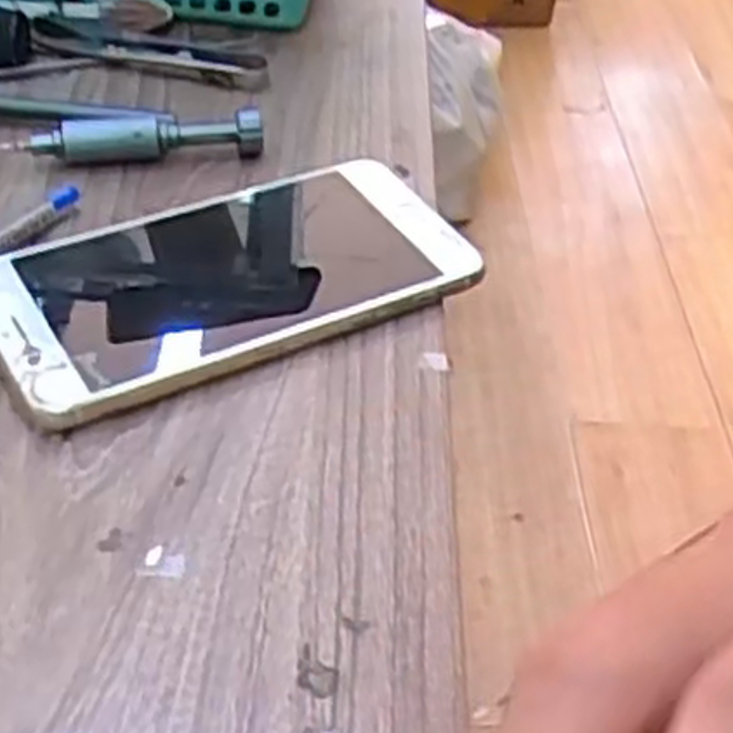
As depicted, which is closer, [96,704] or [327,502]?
[96,704]

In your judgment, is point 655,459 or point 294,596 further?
point 655,459

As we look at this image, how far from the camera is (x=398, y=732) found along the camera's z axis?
10.75 inches

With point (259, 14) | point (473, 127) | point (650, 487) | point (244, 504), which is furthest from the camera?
point (473, 127)

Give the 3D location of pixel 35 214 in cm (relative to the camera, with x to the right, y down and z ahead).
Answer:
(-11.2, -5.1, 39.8)

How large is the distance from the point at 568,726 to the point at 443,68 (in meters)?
1.542

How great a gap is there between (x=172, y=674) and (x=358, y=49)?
31.8cm

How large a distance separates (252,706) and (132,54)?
31.1 cm

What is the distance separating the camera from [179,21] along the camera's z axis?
20.79 inches

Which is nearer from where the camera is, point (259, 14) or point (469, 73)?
point (259, 14)

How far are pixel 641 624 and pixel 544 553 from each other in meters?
1.101

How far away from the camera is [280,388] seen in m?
0.353

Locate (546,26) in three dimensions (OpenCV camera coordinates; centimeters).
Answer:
(32.8, -61.9, 214.2)

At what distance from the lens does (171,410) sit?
0.343 m

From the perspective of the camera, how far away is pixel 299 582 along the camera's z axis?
0.988 feet

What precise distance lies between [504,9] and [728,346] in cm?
88.2

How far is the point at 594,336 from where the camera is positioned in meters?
1.493

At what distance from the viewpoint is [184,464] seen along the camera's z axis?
32.8 cm

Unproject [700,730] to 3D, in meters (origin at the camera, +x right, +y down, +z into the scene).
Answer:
(0.045, 0.049, 0.164)

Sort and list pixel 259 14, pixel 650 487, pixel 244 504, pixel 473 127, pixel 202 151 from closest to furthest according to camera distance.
1. pixel 244 504
2. pixel 202 151
3. pixel 259 14
4. pixel 650 487
5. pixel 473 127

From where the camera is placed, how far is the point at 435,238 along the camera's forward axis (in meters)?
0.402

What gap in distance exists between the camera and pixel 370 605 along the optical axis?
11.72 inches

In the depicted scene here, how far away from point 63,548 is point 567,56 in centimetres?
215.9
